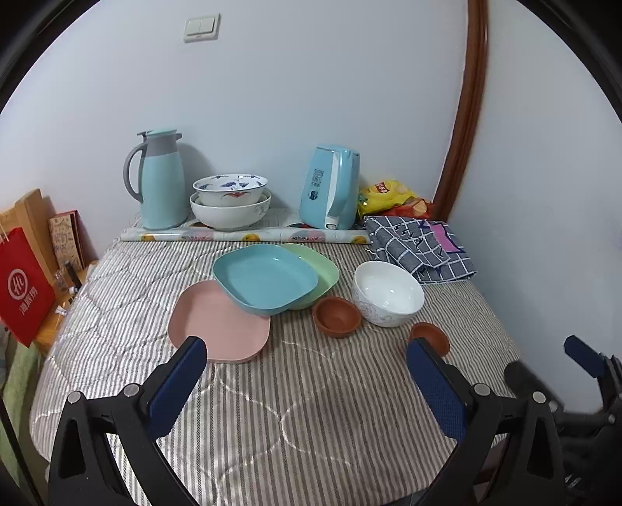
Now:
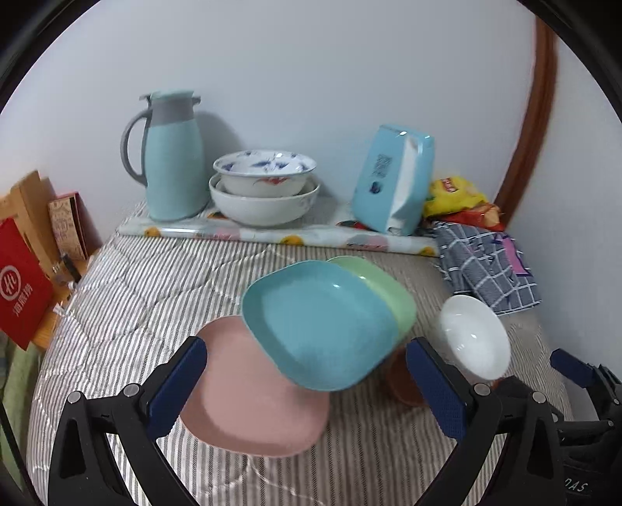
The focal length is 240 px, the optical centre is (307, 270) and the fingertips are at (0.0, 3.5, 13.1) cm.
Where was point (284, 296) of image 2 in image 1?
[242, 267]
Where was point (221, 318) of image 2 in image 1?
[199, 283]
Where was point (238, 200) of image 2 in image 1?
[211, 209]
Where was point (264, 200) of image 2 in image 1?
[229, 208]
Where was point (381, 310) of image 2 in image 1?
[307, 271]
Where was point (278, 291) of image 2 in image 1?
[238, 264]
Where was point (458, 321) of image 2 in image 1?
[376, 281]
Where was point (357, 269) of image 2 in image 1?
[296, 250]
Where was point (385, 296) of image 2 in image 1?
[316, 266]
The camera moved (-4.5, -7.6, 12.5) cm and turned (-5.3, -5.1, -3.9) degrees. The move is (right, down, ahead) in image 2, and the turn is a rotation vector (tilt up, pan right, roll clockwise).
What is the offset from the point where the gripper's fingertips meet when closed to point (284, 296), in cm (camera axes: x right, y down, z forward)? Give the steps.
In image 1: (242, 267)
Lens distortion: small
With the camera's turn undone = (242, 267) rotated by (5.3, 5.1, 3.9) degrees = (265, 241)
Shift in y = 241 − 296 = -55 px
Pixels from centre = 241 − 270 = -29 px
Depth = (focal length × move down − pixels from centre × move ahead) ÷ shift = (240 × (-7.6) − (-29) × 12.5) ÷ (-55) = (-1824 − (-362.5)) ÷ (-55) = -1461.5 ÷ (-55) = 26.6 cm
Right of the camera = (x − centre x) × depth ÷ focal length = (284 − 307) × 26.6 ÷ 240 = -2.5 cm
Down from the camera = (y − centre y) × depth ÷ focal length = (296 − 270) × 26.6 ÷ 240 = 2.9 cm
From the fingertips = (right, down, depth) − fingertips = (-2.5, 2.9, 26.6) − (0.0, 3.5, 13.1) = (-2.5, -0.6, 13.5) cm
Would the fingertips close on that exact spot? no
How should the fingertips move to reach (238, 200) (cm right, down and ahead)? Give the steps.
In image 1: (211, 209)
Lens distortion: too large to triangulate
Depth by eye ≈ 32.5 cm
Right of the camera ≈ -9.9 cm
Down from the camera ≈ -10.1 cm
From the fingertips = (right, down, depth) − fingertips = (-9.9, -10.1, 32.5) − (0.0, 3.5, 13.1) = (-9.9, -13.6, 19.4) cm
Would the fingertips close on that exact spot? no
